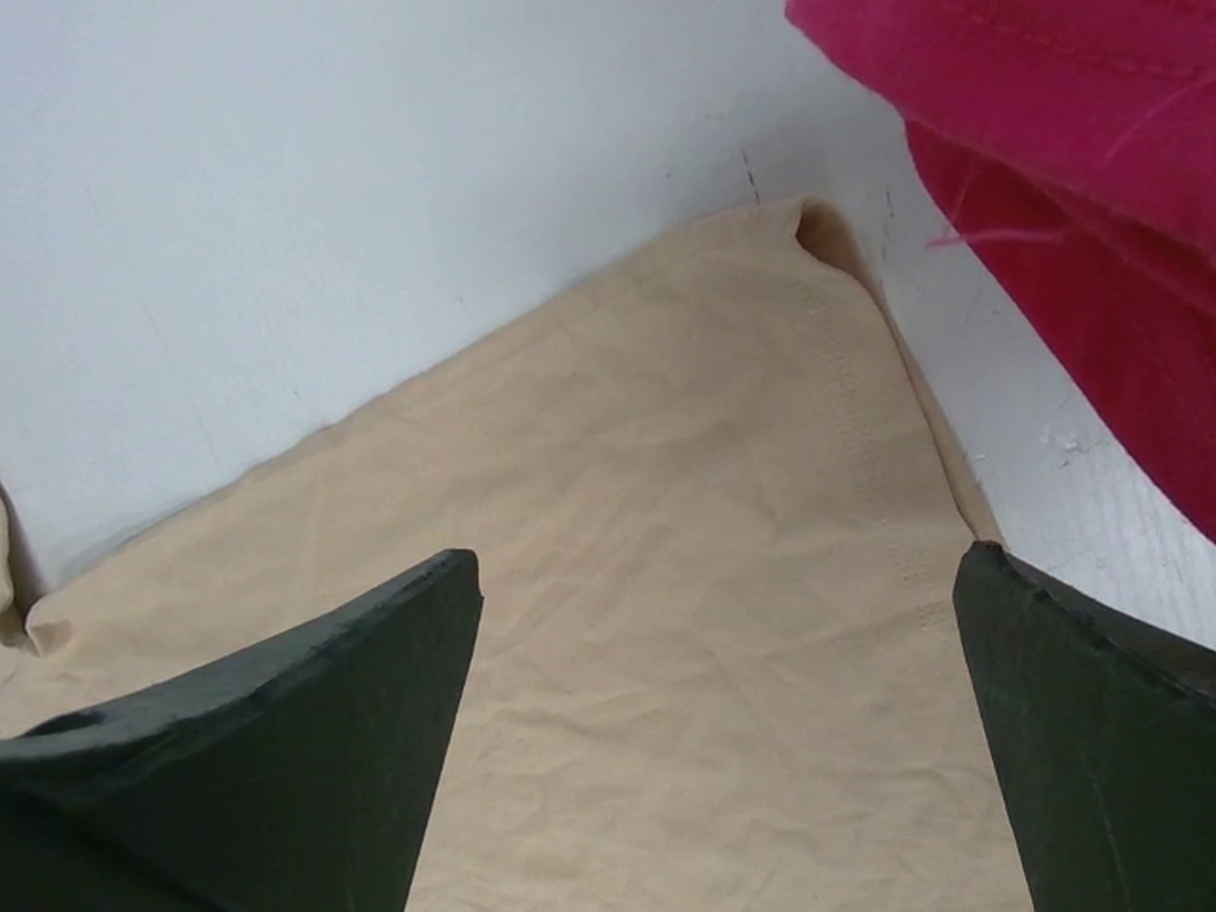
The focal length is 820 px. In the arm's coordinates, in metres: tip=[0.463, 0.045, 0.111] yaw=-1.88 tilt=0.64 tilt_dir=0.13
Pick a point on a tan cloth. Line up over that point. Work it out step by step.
Tan cloth: pixel (677, 627)
Spot straight below the gripper: (813, 423)
Error right in the image ≈ -0.042 m
Error up in the image ≈ -0.072 m
Image right, in the arm's axes = (cos(yaw), sin(yaw)) = (cos(-1.88), sin(-1.88)) = (-0.304, -0.953)
Image up, in the arm's axes = (-sin(yaw), cos(yaw)) = (0.953, -0.304)
Move = error right · image right + error up · image up = -0.042 · (-0.304, -0.953) + (-0.072) · (0.953, -0.304) = (-0.056, 0.062) m
Target = tip + move = (0.463, 0.045) + (-0.056, 0.062) = (0.407, 0.107) m
Length of the move = √((-0.056)² + 0.062²) = 0.084 m
Lined up before the move (within 0.02 m)? 0.084 ≥ 0.02, so no
